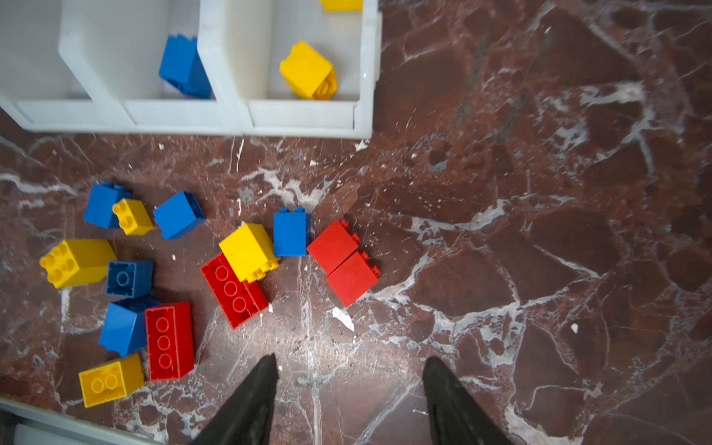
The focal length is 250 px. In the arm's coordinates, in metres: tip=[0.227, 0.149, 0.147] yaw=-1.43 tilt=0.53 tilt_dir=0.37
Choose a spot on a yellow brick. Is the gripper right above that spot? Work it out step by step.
Yellow brick: pixel (107, 382)
Where the gripper would land: (369, 291)
Error right in the picture ~ -0.257 m
Error up in the picture ~ -0.090 m
Picture right, in the arm's axes = (cos(yaw), sin(yaw)) = (cos(-1.43), sin(-1.43)) = (0.140, -0.990)
Picture up, in the arm's axes = (-sin(yaw), cos(yaw)) = (0.990, 0.140)
Move = error right * picture right + error up * picture up = -0.257 * (0.140, -0.990) + (-0.090) * (0.990, 0.140) = (-0.125, 0.242) m
Goal = tip + move = (0.227, 0.149) + (-0.125, 0.242) = (0.102, 0.391) m
Distance to move = sqrt((-0.125)**2 + 0.242**2) = 0.272 m
Lined up (within 0.02 m)? 0.272 >= 0.02, so no
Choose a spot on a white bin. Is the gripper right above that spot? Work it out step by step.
White bin: pixel (97, 88)
Where the gripper would land: (369, 291)
Error right in the picture ~ -0.232 m
Error up in the picture ~ 0.163 m
Picture right, in the arm's axes = (cos(yaw), sin(yaw)) = (cos(-1.43), sin(-1.43)) = (0.140, -0.990)
Picture up, in the arm's axes = (-sin(yaw), cos(yaw)) = (0.990, 0.140)
Move = error right * picture right + error up * picture up = -0.232 * (0.140, -0.990) + 0.163 * (0.990, 0.140) = (0.129, 0.253) m
Goal = tip + move = (0.227, 0.149) + (0.129, 0.253) = (0.356, 0.402) m
Distance to move = sqrt(0.129**2 + 0.253**2) = 0.284 m
Lined up (within 0.02 m)? 0.284 >= 0.02, so no
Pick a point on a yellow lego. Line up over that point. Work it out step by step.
Yellow lego: pixel (75, 263)
Where the gripper would land: (369, 291)
Error right in the picture ~ -0.279 m
Error up in the picture ~ 0.020 m
Picture right, in the arm's axes = (cos(yaw), sin(yaw)) = (cos(-1.43), sin(-1.43)) = (0.140, -0.990)
Picture up, in the arm's axes = (-sin(yaw), cos(yaw)) = (0.990, 0.140)
Move = error right * picture right + error up * picture up = -0.279 * (0.140, -0.990) + 0.020 * (0.990, 0.140) = (-0.019, 0.279) m
Goal = tip + move = (0.227, 0.149) + (-0.019, 0.279) = (0.208, 0.428) m
Distance to move = sqrt((-0.019)**2 + 0.279**2) = 0.280 m
Lined up before moving (within 0.02 m)? 0.280 >= 0.02, so no
